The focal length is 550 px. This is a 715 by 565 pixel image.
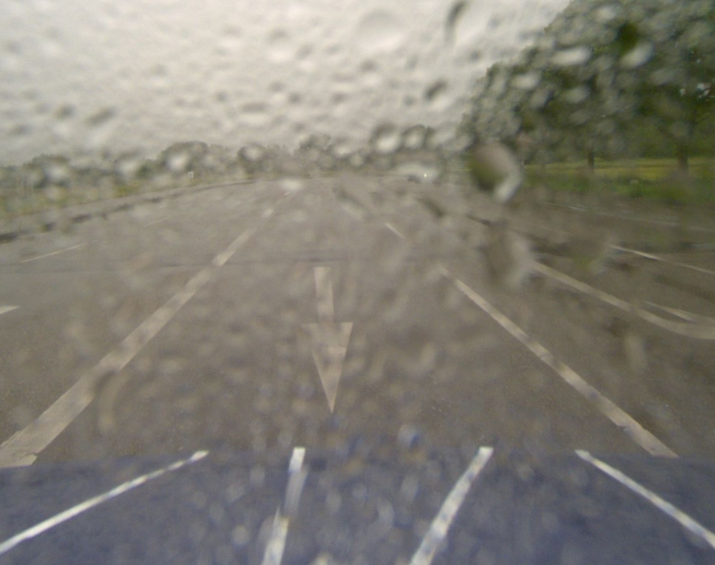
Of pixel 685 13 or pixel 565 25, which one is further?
pixel 565 25

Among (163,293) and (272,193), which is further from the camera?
(272,193)

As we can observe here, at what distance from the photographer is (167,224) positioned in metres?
16.4

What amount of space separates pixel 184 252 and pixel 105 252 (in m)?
1.96

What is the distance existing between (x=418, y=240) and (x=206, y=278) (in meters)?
5.13

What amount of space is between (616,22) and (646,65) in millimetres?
2749

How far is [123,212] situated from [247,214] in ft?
20.9

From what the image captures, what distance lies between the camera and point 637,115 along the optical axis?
32.7 m

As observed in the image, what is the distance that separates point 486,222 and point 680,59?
1509 centimetres

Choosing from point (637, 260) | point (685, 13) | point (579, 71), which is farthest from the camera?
point (579, 71)

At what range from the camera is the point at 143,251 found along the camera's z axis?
11274mm

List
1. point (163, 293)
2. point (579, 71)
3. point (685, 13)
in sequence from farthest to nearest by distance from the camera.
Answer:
1. point (579, 71)
2. point (685, 13)
3. point (163, 293)

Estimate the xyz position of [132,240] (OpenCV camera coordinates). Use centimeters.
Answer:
(-561, -102, 1317)

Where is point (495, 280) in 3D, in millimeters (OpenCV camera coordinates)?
(1821, -93, 7937)

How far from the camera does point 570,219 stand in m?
15.4

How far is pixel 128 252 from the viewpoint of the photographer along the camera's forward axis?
36.9 ft

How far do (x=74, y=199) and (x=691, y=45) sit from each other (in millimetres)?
27128

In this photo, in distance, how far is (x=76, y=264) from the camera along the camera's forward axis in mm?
10026

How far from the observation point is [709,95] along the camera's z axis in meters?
27.2

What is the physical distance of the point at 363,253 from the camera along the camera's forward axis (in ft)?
33.9

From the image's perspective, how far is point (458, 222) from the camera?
15.1 m

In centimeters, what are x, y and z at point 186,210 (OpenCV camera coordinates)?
(-696, -288, 2146)

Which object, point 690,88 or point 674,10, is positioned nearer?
point 674,10
